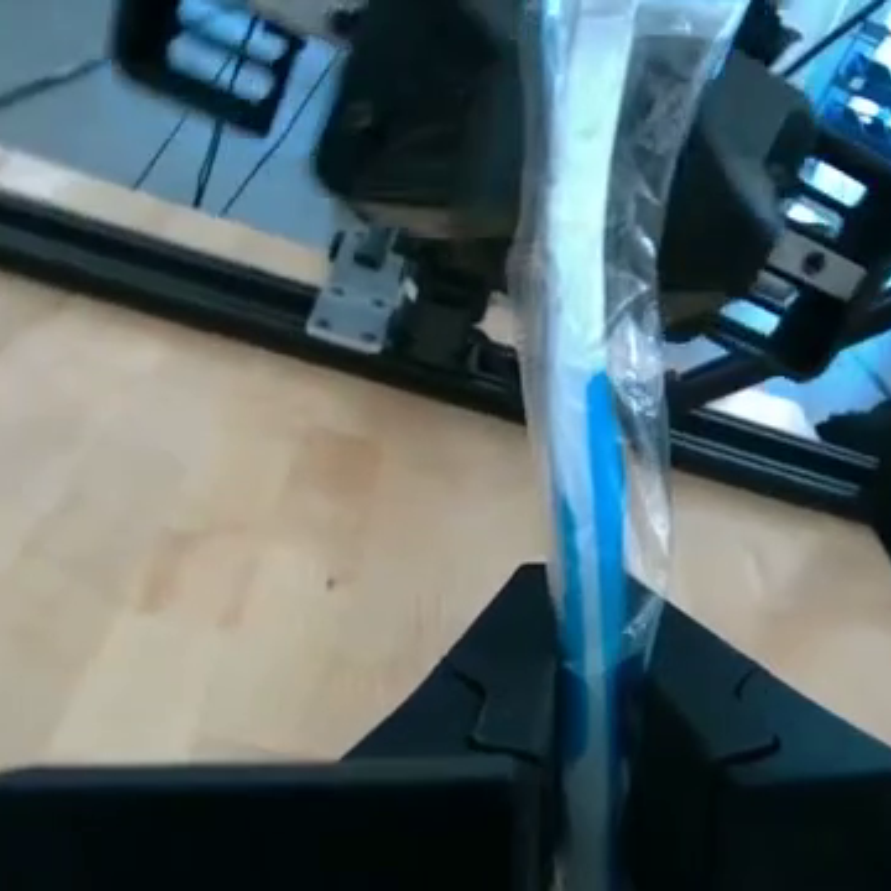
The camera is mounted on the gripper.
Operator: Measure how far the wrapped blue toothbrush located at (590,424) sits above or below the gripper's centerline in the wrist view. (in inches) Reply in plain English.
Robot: Just 1.1 inches up.
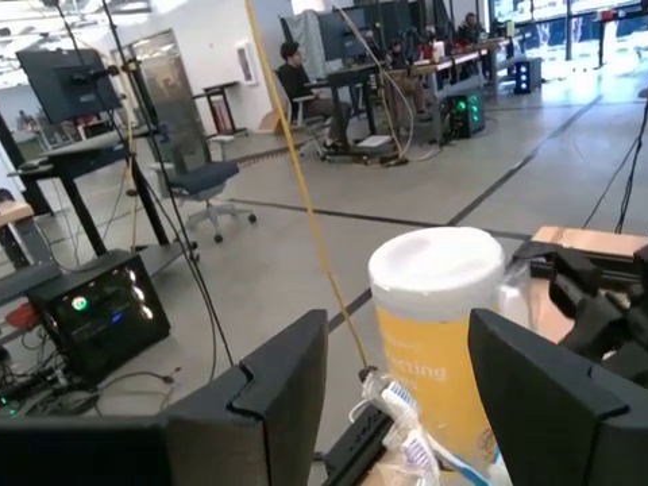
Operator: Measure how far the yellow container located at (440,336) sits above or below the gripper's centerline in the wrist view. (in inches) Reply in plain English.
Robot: Just 4.4 inches down.
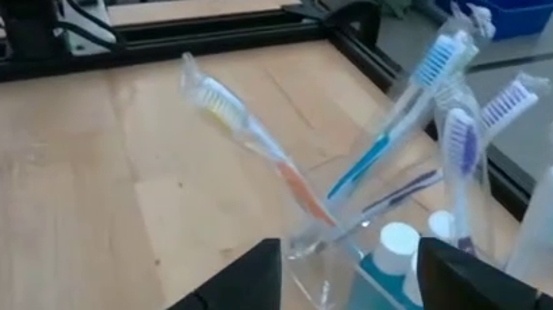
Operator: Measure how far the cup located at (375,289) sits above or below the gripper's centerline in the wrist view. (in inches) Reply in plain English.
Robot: Just 3.5 inches down.
